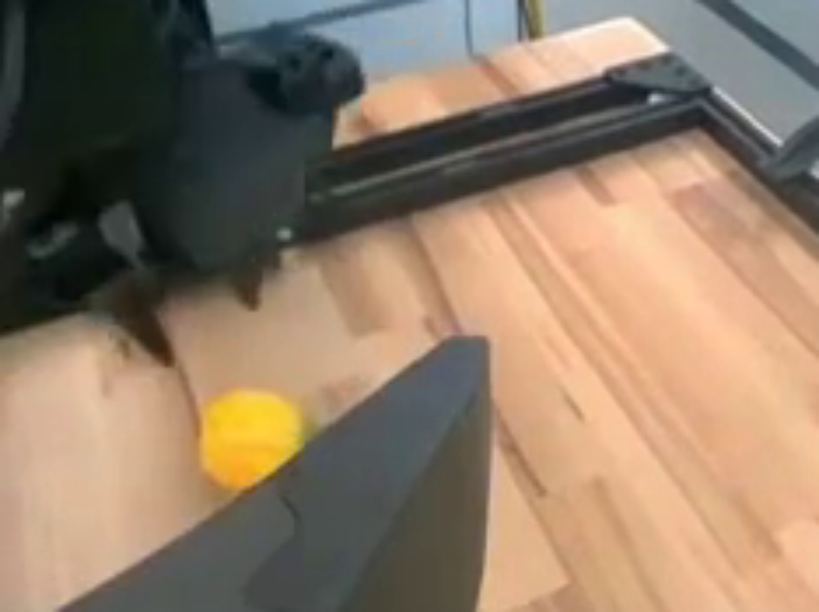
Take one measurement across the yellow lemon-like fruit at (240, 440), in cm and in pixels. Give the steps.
True size ~ 4.9 cm
Edge pixels: (208, 473), (282, 399)
Apparent size = sqrt((282 - 208)**2 + (473 - 399)**2) = 105 px
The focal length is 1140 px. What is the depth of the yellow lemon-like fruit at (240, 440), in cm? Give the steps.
Distance from the camera = focal length * true size / apparent size = 1140 * 4.9 / 105 = 53.2 cm
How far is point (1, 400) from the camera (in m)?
0.627
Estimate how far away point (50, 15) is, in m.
0.290
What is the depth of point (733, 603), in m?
0.508
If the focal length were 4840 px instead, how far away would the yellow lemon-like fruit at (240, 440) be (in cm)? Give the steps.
Distance from the camera = focal length * true size / apparent size = 4840 * 4.9 / 105 = 225.9 cm
